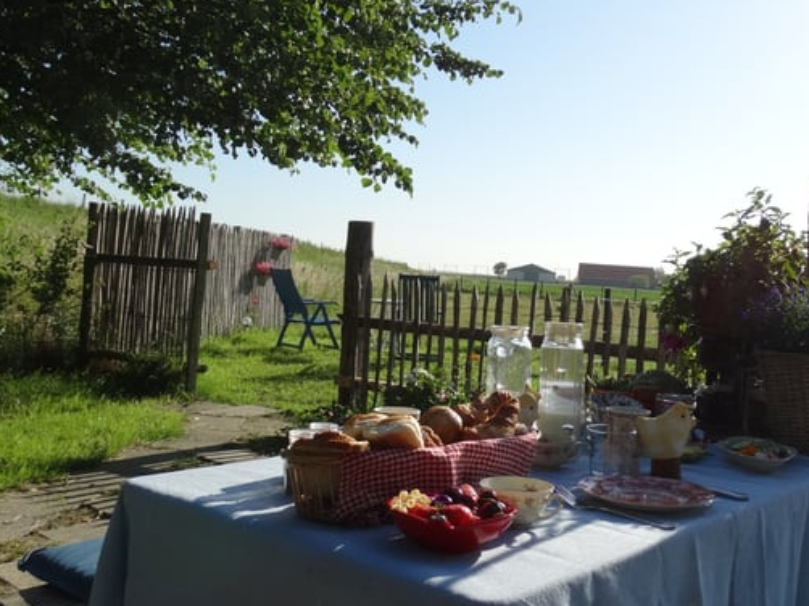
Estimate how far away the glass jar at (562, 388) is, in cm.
204.1
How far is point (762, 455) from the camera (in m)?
1.99
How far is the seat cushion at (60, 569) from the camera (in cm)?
204.7
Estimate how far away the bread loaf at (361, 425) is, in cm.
158.7
